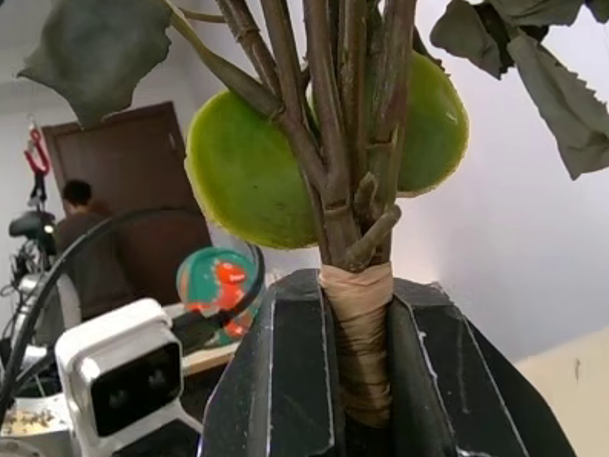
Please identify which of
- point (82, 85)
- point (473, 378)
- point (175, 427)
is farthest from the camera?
point (175, 427)

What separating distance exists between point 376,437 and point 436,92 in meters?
0.053

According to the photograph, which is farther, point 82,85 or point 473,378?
point 82,85

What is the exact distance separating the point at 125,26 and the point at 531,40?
6.6 centimetres

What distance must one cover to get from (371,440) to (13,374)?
23.6cm

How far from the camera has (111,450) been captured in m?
0.245

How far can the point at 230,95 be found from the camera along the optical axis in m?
0.095

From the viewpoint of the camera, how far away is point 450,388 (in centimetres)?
6.5

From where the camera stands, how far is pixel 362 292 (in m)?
0.085

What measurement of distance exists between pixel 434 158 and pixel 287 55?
0.028 metres

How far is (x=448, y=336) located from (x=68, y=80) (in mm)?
70

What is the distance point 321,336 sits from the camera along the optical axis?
7.4 centimetres

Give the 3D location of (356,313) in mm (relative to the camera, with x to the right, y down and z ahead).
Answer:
(7, 12, 85)

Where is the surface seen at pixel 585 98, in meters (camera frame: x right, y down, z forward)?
(0.044, -0.020, 0.096)

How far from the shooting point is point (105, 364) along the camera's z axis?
240mm

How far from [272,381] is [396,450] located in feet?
0.079

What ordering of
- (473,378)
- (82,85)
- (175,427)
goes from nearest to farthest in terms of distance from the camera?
(473,378) → (82,85) → (175,427)

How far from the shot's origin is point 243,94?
0.092 metres

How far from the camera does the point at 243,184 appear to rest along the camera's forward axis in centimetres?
9.2

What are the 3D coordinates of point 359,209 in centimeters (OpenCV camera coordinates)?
(0.8, -0.3, 8.8)

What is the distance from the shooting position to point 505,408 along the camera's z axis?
0.064 meters

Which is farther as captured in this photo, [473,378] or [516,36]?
[516,36]
